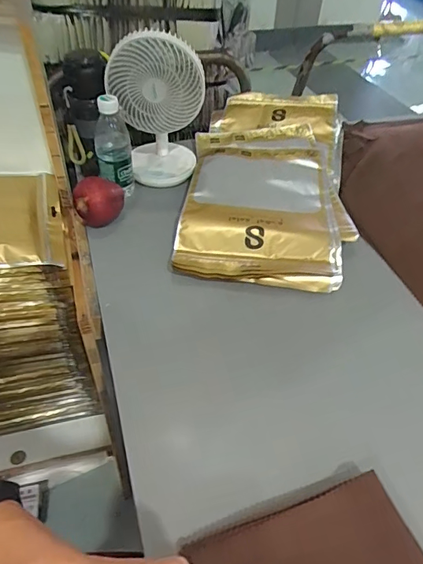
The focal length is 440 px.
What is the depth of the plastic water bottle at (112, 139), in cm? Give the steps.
Endpoints: (115, 96), (126, 196)
Real size ≈ 17.2 cm
Size in the image = √((126 − 115)² + (196 − 96)²) = 101 px
Depth = focal length × real size ÷ size in the image = 440 × 17.2 ÷ 101 = 74.9 cm
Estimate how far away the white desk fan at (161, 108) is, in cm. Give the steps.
Endpoints: (155, 30), (155, 187)
Real size ≈ 27.6 cm
Size in the image = 187 − 30 = 157 px
Depth = focal length × real size ÷ size in the image = 440 × 27.6 ÷ 157 = 77.4 cm
